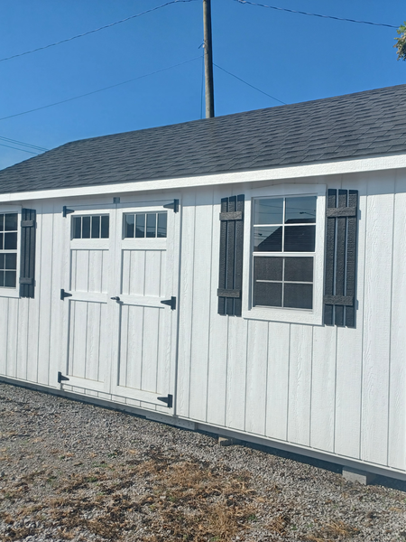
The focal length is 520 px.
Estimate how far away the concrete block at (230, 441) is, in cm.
503.7
